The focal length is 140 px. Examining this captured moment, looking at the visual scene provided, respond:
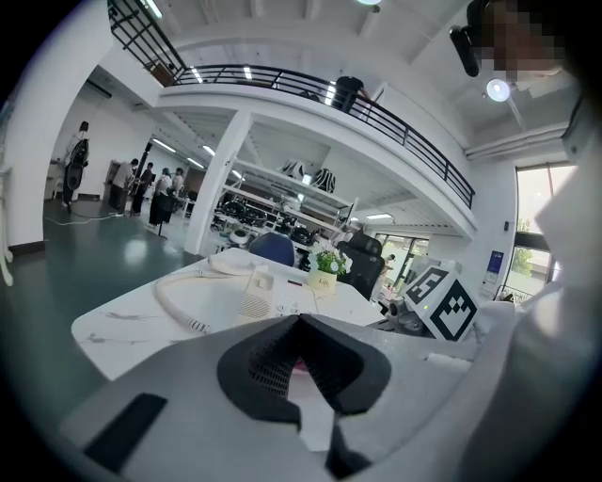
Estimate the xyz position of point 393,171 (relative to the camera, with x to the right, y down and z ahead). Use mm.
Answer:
(1473, -1112, 1842)

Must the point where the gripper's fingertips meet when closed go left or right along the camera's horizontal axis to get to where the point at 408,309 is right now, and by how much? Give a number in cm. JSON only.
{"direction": "right", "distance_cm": 13.0}

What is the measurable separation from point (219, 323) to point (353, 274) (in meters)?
1.274

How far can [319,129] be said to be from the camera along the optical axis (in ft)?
5.620

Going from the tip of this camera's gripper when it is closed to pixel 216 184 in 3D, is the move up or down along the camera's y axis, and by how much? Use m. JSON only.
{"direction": "up", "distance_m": 0.908}

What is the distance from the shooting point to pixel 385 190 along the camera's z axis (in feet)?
9.775

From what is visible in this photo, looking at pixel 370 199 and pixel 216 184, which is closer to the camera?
pixel 216 184

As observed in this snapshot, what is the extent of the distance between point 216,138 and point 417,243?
673.3 cm

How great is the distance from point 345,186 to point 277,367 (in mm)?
4188

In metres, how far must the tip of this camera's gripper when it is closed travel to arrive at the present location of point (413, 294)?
0.140

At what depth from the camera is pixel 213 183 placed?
1759 mm

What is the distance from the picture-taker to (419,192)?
1946mm

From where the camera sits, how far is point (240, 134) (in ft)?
5.721

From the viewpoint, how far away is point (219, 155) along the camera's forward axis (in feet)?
5.600

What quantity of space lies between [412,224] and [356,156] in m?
3.417

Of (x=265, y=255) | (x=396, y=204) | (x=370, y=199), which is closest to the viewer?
(x=265, y=255)

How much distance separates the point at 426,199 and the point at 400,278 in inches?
109.66

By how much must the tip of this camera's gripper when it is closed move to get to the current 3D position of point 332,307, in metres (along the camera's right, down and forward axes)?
(0.105, 0.166, 0.343)

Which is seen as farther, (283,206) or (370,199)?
(370,199)

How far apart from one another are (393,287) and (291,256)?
13.979 feet

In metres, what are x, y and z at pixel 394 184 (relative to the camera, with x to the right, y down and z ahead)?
(2.003, -1.240, 2.533)

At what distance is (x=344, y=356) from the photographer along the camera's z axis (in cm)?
6.6

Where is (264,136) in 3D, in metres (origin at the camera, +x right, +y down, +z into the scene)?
(-0.780, -2.412, 2.744)

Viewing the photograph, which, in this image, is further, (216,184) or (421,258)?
(421,258)

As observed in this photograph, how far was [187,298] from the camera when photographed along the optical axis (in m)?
0.234

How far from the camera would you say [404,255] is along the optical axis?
3838 mm

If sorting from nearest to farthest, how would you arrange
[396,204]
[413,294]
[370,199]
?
[413,294]
[396,204]
[370,199]
